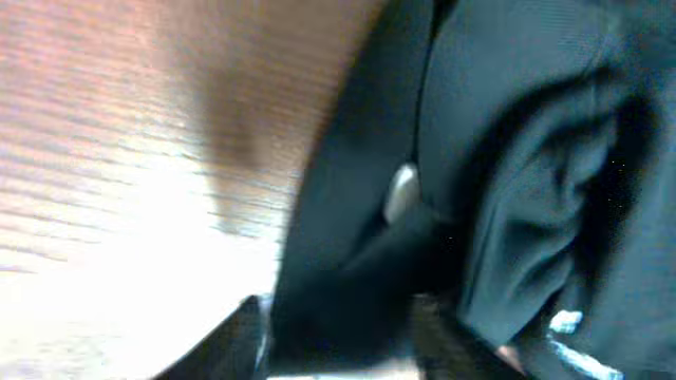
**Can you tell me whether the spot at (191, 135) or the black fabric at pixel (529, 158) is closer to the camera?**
the spot at (191, 135)

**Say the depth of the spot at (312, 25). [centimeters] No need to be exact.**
13 centimeters

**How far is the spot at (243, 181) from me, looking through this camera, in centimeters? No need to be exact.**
14 centimeters

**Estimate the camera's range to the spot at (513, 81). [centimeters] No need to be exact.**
15 centimeters

